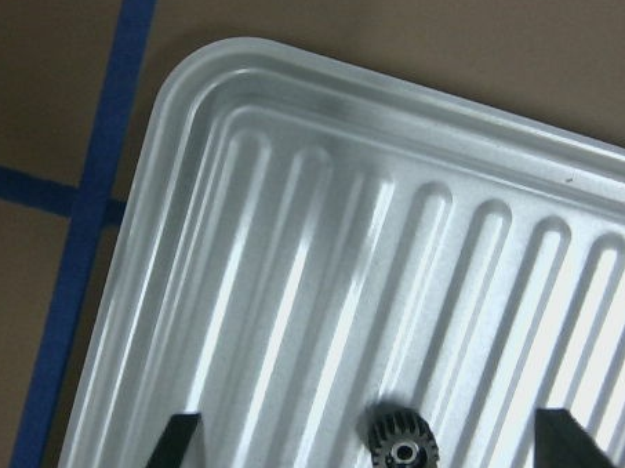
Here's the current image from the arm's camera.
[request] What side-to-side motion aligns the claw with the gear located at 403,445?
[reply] That's 1.5cm right.
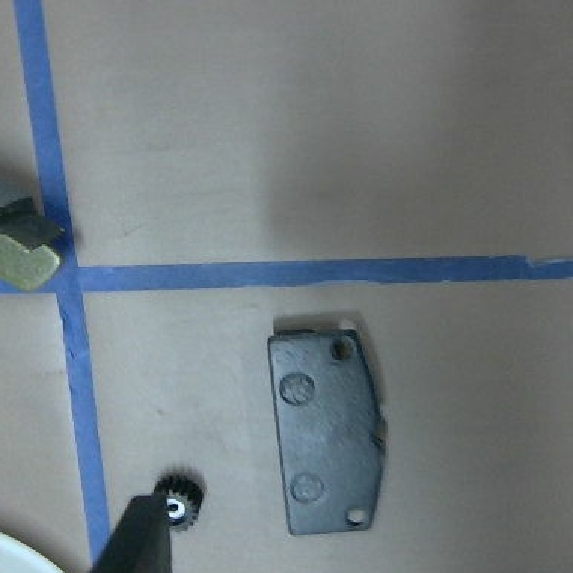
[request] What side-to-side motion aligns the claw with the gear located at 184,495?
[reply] That's 7.0cm left.
